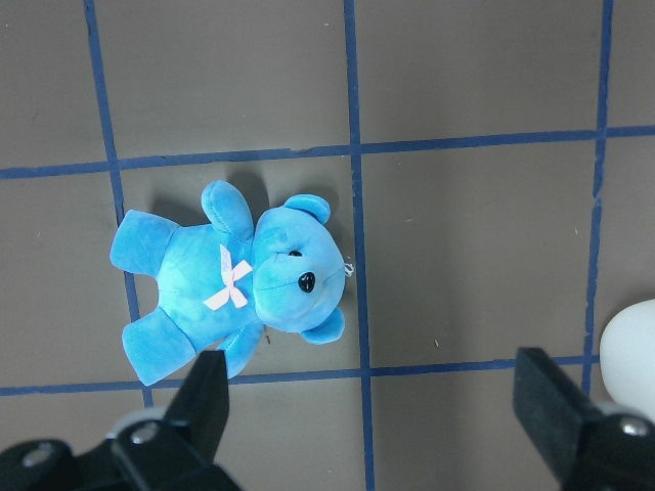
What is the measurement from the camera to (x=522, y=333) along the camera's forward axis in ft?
1.603

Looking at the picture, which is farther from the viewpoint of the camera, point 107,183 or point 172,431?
point 107,183

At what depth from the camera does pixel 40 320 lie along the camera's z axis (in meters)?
0.483

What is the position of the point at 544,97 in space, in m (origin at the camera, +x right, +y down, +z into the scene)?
(0.205, -0.142, 0.456)

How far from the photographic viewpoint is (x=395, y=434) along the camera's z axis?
1.641 ft

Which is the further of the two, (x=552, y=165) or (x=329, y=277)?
(x=552, y=165)

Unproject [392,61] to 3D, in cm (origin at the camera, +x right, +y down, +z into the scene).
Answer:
(5.7, -17.4, 44.9)

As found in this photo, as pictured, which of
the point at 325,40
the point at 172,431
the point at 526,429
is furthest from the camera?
the point at 325,40

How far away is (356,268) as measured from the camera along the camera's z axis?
1.562ft

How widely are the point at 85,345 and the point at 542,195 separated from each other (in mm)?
487

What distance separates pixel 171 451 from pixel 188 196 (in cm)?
39.4

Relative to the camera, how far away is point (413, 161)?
0.463 metres

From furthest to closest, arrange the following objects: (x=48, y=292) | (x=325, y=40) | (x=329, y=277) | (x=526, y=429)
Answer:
(x=48, y=292) → (x=325, y=40) → (x=329, y=277) → (x=526, y=429)

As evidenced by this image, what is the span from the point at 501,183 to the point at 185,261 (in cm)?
31.0

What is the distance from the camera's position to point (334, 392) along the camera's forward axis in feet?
1.620

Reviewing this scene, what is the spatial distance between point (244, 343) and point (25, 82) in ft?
1.070

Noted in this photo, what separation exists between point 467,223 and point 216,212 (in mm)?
243

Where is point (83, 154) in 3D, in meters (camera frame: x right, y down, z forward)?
(-0.242, -0.087, 0.460)

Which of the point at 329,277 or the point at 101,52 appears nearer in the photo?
the point at 329,277

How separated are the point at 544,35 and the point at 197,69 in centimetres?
33.2

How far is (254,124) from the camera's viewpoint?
0.456 meters

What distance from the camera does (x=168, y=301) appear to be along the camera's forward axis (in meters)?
0.416

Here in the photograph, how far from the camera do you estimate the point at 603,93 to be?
0.455 meters
